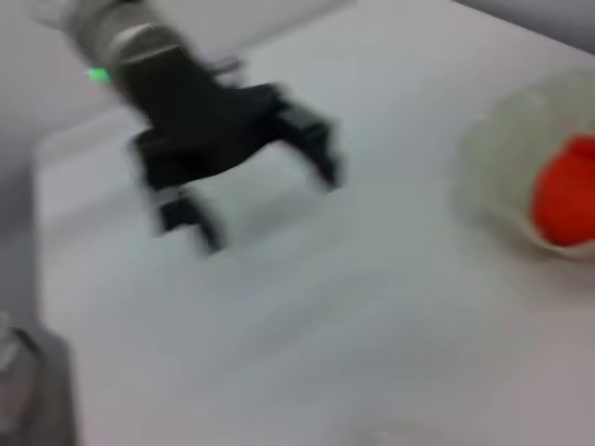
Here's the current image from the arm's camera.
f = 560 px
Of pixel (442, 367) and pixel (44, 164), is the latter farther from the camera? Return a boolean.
True
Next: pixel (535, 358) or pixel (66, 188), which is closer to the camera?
Pixel (535, 358).
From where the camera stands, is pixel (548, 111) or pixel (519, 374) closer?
Pixel (519, 374).
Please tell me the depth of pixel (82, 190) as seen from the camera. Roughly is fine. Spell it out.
Twenty-eight inches.
